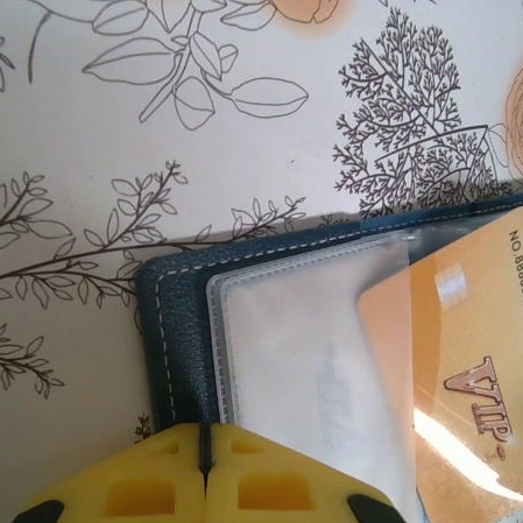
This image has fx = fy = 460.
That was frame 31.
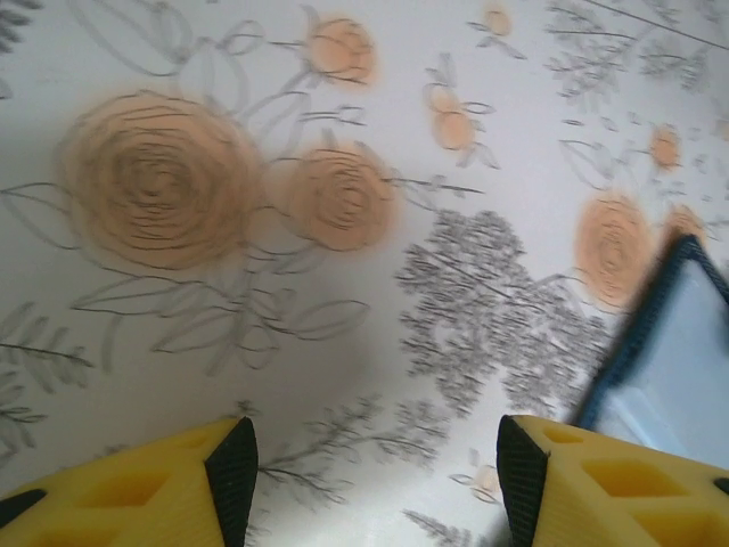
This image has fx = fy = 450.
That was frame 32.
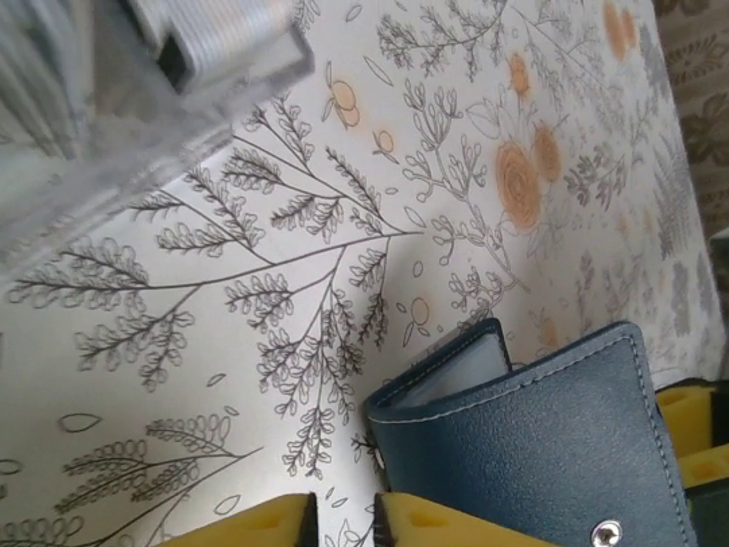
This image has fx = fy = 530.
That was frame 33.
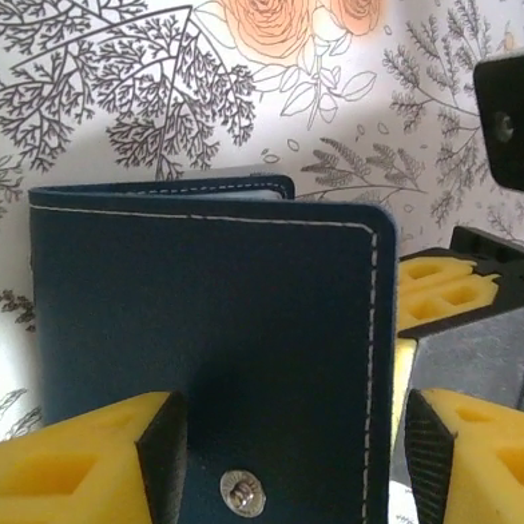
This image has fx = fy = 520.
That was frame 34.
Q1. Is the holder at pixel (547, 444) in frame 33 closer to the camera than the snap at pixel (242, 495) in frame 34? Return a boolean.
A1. False

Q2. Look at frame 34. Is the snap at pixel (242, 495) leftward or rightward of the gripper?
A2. Left.

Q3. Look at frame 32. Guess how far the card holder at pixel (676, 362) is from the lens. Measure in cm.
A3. About 17 centimeters.

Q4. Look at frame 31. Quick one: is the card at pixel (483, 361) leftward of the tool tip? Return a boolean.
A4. False

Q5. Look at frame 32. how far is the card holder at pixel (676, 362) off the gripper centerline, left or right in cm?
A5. Right 12 centimeters.

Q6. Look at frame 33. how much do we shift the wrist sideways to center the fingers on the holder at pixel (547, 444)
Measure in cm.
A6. Right 5 centimeters.

